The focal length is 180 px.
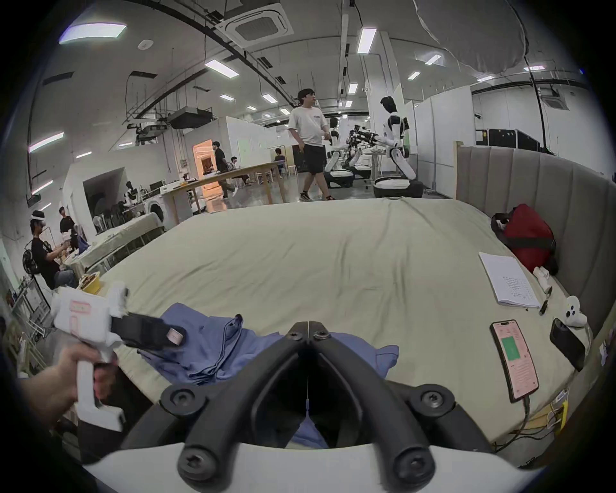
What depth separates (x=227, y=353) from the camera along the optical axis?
0.239 metres

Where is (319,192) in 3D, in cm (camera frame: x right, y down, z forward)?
(22.5, -111.3, 363.5)

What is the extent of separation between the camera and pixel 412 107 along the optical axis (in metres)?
2.691

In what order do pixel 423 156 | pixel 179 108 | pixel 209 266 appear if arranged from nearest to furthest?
pixel 209 266 < pixel 423 156 < pixel 179 108

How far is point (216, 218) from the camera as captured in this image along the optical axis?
1.128 m

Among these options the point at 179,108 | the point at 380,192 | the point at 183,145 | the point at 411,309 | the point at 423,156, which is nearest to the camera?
the point at 411,309

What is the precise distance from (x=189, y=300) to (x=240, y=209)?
0.958 metres

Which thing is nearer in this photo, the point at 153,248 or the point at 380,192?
the point at 153,248

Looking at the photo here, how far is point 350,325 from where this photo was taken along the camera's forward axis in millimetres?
297

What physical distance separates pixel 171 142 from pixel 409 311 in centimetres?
880.0

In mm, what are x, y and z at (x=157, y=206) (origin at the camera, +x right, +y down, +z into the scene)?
(-2322, -626, 2135)

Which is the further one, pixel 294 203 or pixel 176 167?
pixel 176 167

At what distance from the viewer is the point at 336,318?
1.037ft

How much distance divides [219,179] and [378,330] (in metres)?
2.227

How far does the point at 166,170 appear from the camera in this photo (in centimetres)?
569.9

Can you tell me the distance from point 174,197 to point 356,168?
4.159 m

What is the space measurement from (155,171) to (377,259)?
845.5cm

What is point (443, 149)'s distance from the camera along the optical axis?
2135 mm

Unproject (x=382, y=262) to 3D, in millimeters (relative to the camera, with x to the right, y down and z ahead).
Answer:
(196, 40, 451)

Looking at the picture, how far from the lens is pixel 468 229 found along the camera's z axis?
520mm

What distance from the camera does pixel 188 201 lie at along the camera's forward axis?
8.674ft

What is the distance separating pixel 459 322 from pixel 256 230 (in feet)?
2.534

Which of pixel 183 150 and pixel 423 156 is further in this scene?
pixel 183 150
